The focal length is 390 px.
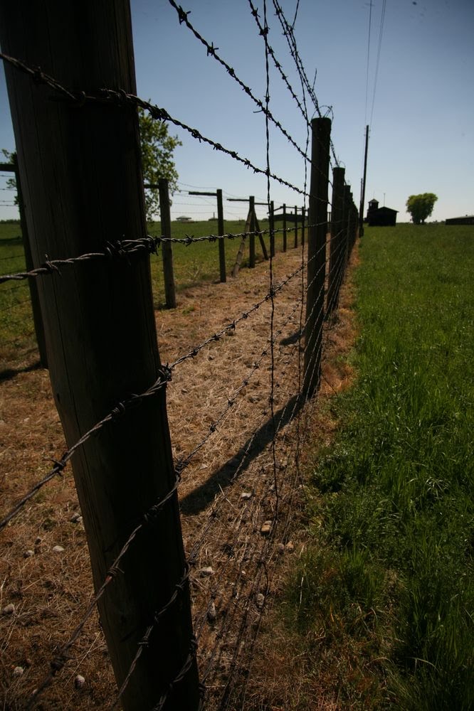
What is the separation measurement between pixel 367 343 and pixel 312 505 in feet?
8.94

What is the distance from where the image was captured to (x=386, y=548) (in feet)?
6.59

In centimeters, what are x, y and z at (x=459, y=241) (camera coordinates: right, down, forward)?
(1392, -715, 2459)

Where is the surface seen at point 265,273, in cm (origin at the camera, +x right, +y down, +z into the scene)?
(77, -225, 1077)

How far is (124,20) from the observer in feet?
2.39

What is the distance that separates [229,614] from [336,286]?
16.8ft

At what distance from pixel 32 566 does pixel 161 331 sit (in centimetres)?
401

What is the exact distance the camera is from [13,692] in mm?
1597

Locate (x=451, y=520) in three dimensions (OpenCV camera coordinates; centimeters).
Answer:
(115, 89, 211)

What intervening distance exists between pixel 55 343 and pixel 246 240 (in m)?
15.1

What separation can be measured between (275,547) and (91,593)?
3.21ft

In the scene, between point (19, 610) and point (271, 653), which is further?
point (19, 610)

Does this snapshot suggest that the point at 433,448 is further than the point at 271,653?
Yes

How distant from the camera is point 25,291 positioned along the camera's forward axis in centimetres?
1033

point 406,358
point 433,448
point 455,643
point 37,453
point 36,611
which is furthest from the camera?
point 406,358

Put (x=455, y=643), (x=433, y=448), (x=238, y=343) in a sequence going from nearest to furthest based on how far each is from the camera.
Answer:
(x=455, y=643)
(x=433, y=448)
(x=238, y=343)

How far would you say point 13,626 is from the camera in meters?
1.86

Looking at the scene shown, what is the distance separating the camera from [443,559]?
187 centimetres

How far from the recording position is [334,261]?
19.4 ft

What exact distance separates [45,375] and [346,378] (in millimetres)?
3319

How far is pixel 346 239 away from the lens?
899 centimetres

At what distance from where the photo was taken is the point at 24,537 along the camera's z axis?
7.72 feet

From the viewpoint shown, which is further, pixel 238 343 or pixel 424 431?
pixel 238 343
